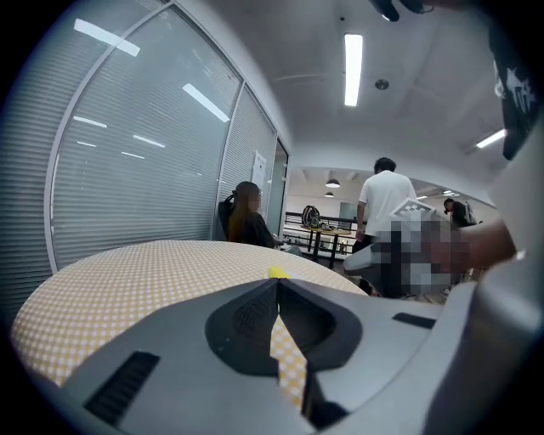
point (347, 108) z-depth: 2.18 m
depth of point (343, 127): 2.41 m
closer one (point (239, 110), point (175, 132)): point (175, 132)
